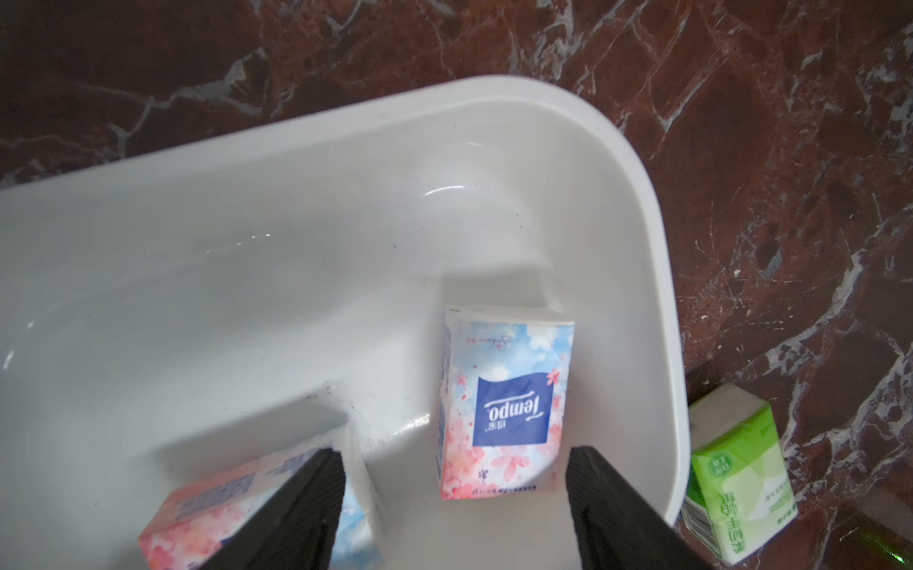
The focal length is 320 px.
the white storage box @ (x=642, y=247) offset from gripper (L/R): right by 5.6 cm
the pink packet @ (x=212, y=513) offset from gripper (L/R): left by 8.7 cm
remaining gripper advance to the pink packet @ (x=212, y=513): 0.5 cm
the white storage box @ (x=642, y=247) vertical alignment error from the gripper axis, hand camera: up by 5.4 cm
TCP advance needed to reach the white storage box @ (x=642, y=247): 2.8 cm
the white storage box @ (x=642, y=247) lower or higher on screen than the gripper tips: higher
